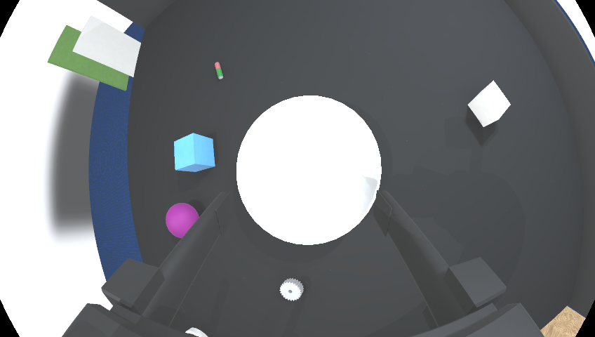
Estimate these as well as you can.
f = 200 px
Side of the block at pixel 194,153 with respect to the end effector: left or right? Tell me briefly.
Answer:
That's left.
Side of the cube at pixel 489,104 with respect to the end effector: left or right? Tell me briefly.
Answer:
That's right.
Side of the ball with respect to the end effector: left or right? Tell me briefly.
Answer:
That's left.
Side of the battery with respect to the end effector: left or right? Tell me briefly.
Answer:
That's left.
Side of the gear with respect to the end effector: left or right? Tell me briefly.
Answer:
That's left.
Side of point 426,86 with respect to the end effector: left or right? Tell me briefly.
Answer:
That's right.
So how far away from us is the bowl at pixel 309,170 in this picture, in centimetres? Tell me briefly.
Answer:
Somewhere near 29.4 centimeters.
